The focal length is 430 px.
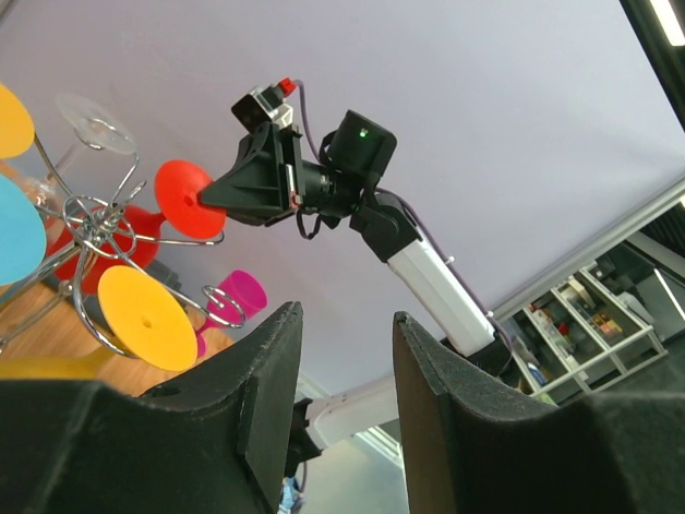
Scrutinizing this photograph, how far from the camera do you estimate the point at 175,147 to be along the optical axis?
77.0cm

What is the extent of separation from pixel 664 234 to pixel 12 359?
501.8 centimetres

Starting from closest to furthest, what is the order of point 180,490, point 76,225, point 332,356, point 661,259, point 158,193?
point 180,490
point 76,225
point 158,193
point 332,356
point 661,259

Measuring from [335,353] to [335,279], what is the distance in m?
0.197

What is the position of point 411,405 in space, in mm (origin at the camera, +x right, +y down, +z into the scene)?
(16, 33, 95)

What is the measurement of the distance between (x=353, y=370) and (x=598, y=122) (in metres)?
0.725

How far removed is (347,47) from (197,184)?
1.458 feet

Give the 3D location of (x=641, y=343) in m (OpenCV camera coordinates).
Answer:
(2.705, 0.778, 3.771)

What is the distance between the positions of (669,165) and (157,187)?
909mm

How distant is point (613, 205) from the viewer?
0.840 meters

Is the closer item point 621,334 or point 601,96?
point 601,96

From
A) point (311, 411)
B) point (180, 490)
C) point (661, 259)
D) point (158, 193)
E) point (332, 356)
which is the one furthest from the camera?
point (661, 259)

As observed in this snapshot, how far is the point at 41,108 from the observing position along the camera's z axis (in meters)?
0.733

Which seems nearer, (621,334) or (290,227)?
(290,227)

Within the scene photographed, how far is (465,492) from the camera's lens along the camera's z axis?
61 millimetres

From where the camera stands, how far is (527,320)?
4432 mm

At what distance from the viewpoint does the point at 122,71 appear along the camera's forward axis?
71.1 centimetres

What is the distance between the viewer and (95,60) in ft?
2.305

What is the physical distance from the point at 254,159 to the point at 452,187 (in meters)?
0.486

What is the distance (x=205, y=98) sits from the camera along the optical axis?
73.4 cm

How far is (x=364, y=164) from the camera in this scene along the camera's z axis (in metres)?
0.492

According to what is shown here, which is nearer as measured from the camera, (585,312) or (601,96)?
(601,96)

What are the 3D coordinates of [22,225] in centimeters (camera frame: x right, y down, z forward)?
(-18.1, -1.8, 24.0)
